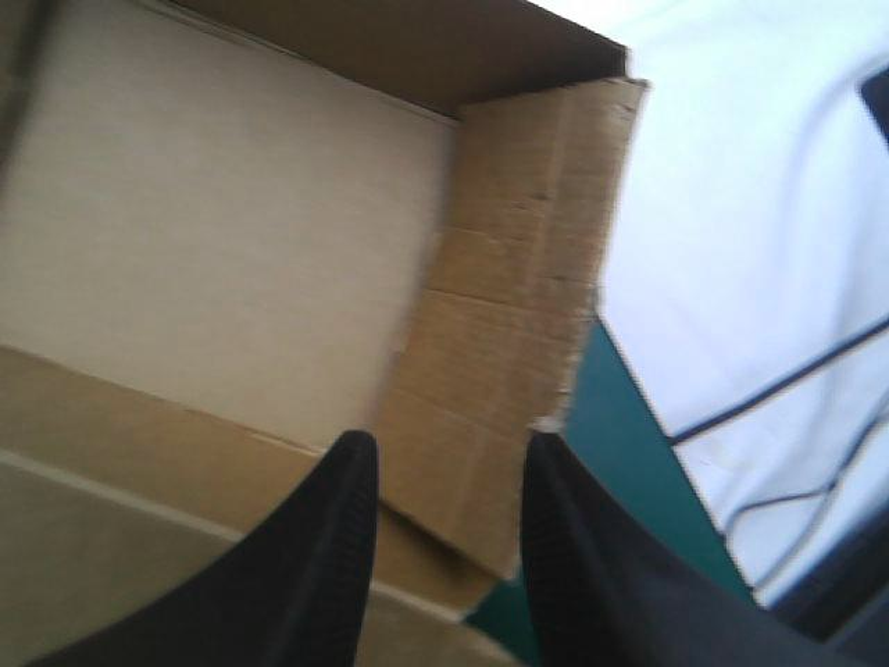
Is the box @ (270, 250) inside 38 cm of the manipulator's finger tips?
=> yes
